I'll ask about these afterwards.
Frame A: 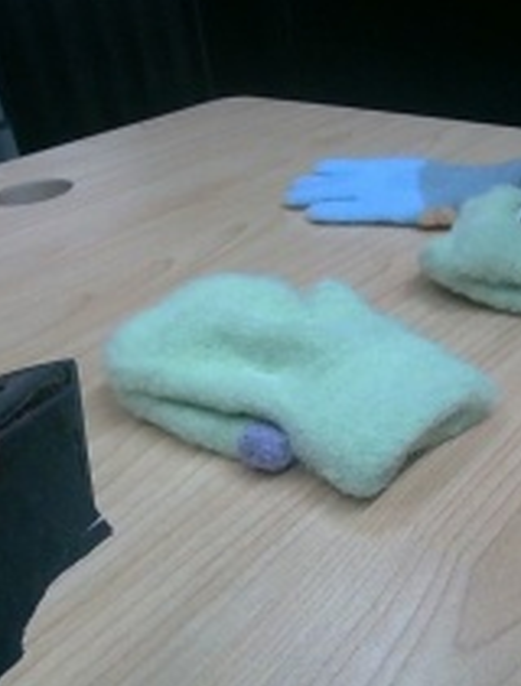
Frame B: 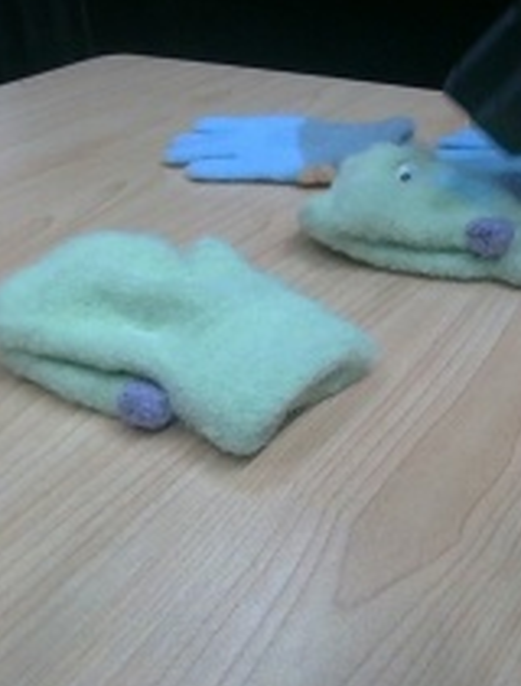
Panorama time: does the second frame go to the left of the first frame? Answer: no
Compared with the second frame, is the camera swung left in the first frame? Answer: yes
